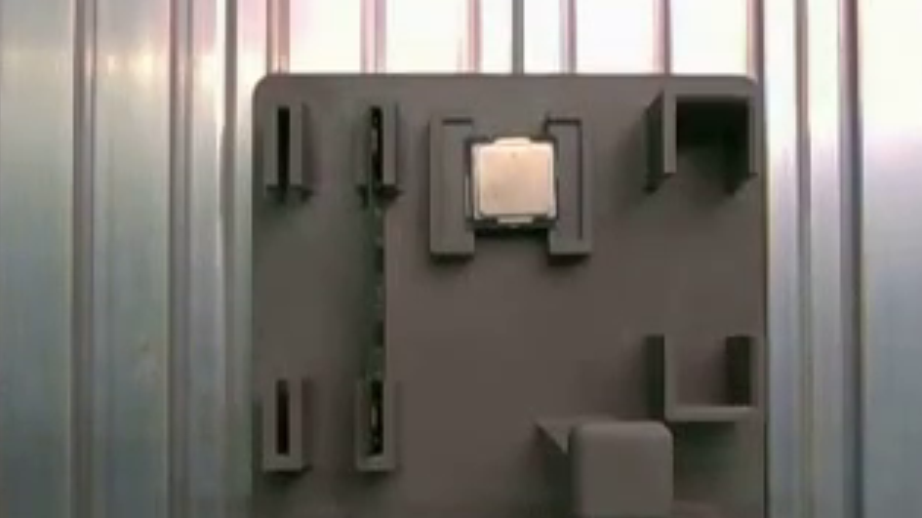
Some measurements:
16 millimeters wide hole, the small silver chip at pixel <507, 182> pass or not No
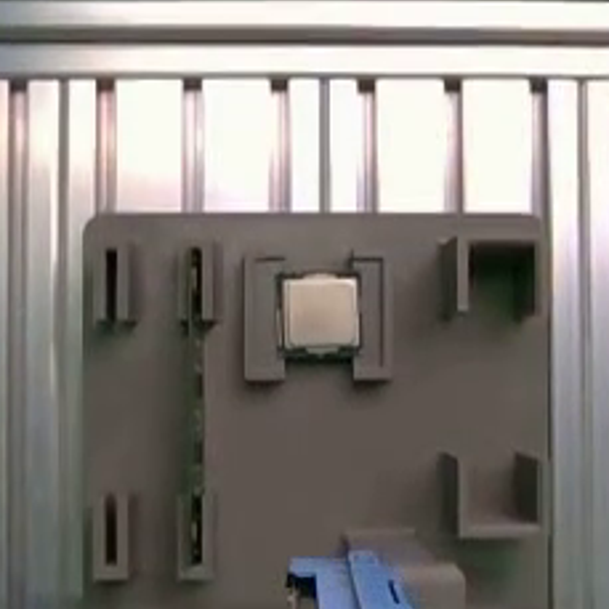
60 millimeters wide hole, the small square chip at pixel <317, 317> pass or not Yes
